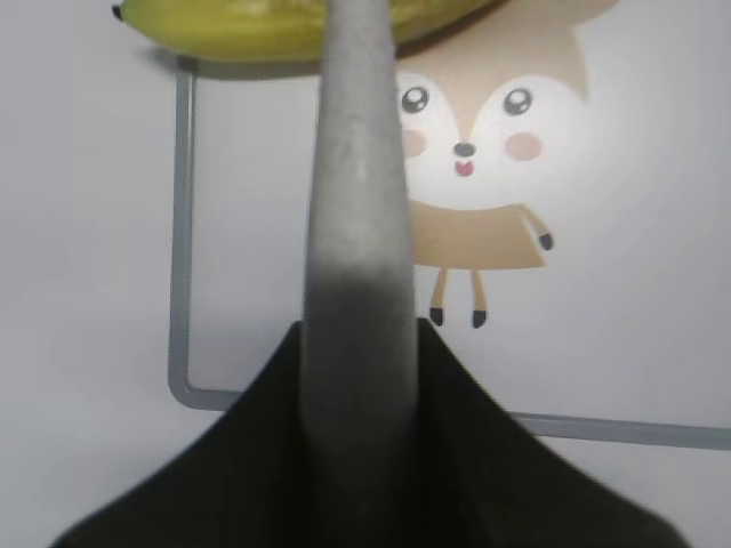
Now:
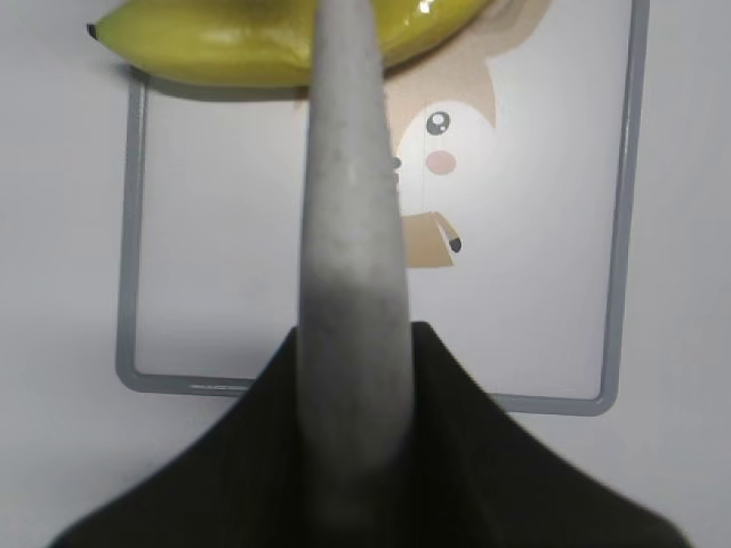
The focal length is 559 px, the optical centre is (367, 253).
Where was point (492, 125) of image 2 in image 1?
[584, 100]
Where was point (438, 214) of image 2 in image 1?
[522, 206]
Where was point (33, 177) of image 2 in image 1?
[82, 177]
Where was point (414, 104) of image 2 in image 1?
[487, 81]
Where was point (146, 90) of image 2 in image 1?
[194, 77]
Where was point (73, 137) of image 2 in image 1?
[121, 133]
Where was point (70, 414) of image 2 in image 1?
[121, 428]
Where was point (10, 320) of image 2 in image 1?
[61, 327]
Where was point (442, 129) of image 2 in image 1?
[523, 108]
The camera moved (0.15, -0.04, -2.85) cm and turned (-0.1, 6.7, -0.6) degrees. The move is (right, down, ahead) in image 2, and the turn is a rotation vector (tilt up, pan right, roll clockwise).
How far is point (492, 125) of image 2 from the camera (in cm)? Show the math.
Match in image 1: (584, 100)
Lens distortion: small
Corrected for the turn = (584, 100) rotated by (0.1, -6.7, 0.6) degrees = (513, 107)
Shift in x = 513 - 492 = 21 px
Pixels from centre = 513 - 367 = 146 px
Depth = (focal length * move right - pixels from centre * move ahead) / shift = (559 * 0.15 - 146 * (-2.85)) / 21 = (83.85 - (-416.1)) / 21 = 499.95 / 21 = 23.8 cm
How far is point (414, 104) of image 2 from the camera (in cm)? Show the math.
Match in image 1: (487, 81)
Lens distortion: small
Corrected for the turn = (487, 81) rotated by (0.1, -6.7, 0.6) degrees = (422, 84)
Shift in y = 84 - 104 = -20 px
Pixels from centre = 84 - 253 = -169 px
Depth = (focal length * move down - pixels from centre * move ahead) / shift = (559 * (-0.04) - (-169) * (-2.85)) / (-20) = (-22.36 - 481.65) / (-20) = -504.01 / (-20) = 25.2 cm
